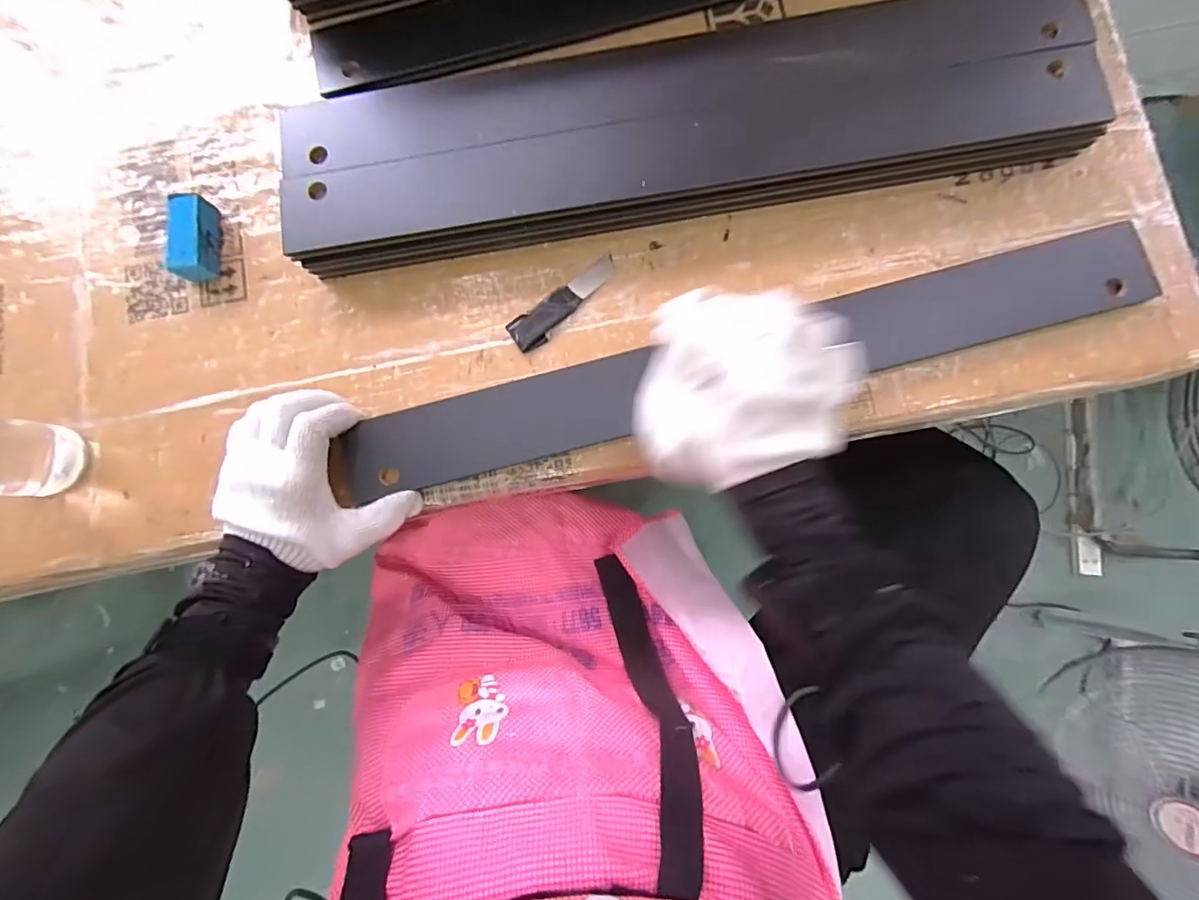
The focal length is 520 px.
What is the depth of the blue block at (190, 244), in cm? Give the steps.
Edges: (196, 194), (193, 282)
Actual span ~ 7.1 cm
Apparent span = sqrt((196 - 193)**2 + (282 - 194)**2) = 88 px
Depth = focal length * actual span / apparent span = 520 * 7.1 / 88 = 42.0 cm
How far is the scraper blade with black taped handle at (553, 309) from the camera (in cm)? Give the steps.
Edges: (513, 340), (614, 268)
Actual span ~ 9.8 cm
Apparent span = sqrt((614 - 513)**2 + (340 - 268)**2) = 124 px
Depth = focal length * actual span / apparent span = 520 * 9.8 / 124 = 41.1 cm
